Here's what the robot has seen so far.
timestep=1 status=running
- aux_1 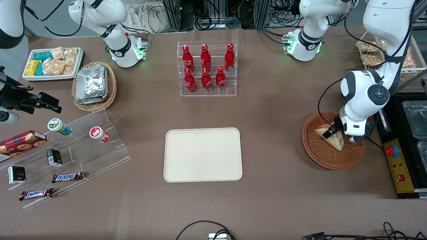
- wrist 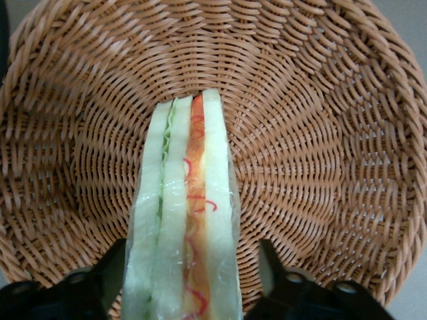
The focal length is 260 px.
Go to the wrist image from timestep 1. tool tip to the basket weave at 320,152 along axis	45 millimeters
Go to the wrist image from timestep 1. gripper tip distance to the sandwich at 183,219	47 millimeters
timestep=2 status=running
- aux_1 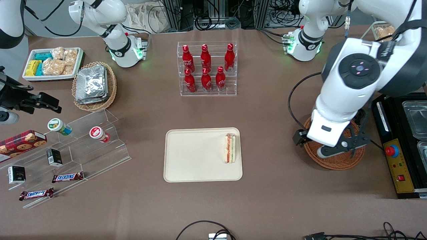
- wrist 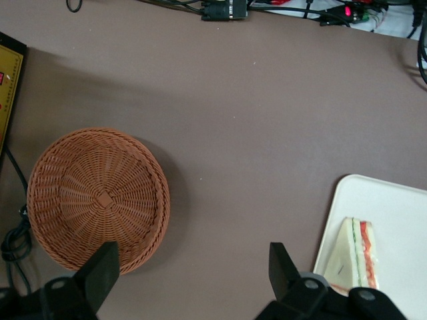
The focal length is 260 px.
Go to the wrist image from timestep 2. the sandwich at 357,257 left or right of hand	Right
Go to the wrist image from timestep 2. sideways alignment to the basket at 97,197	233 millimeters to the left
